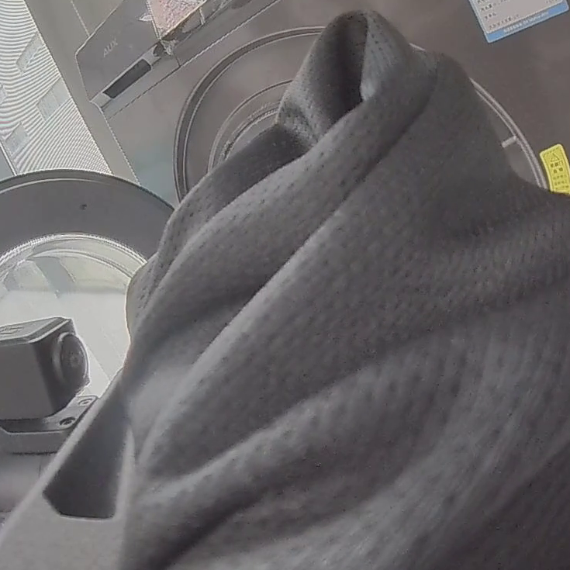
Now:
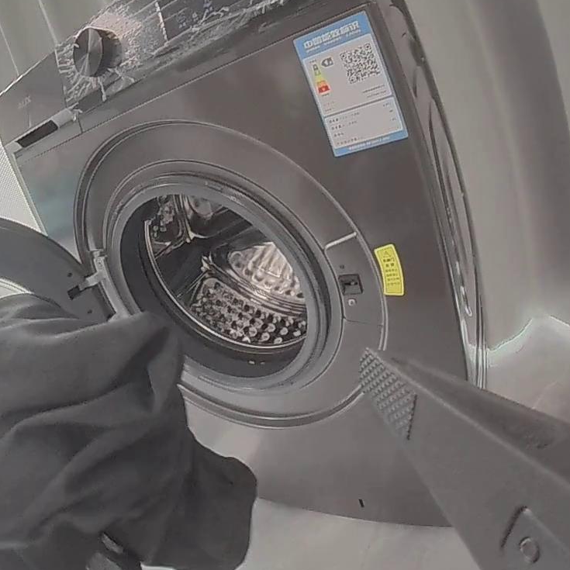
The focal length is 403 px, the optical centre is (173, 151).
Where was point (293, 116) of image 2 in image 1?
[433, 2]
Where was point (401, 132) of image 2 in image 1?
[559, 5]
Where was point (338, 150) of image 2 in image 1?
[491, 35]
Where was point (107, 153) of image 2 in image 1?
[209, 85]
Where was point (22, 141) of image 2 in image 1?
[110, 91]
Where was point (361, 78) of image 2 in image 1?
out of view
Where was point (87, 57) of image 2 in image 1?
out of view
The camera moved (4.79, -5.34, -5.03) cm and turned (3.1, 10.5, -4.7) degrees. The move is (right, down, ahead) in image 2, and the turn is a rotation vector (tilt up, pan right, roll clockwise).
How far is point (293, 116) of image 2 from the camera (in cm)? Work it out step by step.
Match in image 1: (433, 2)
Lens distortion: too large to triangulate
Depth by eye ~ 35.6 cm
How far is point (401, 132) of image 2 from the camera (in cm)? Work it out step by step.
Match in image 1: (559, 5)
Lens distortion: too large to triangulate
Depth by eye ~ 30.4 cm
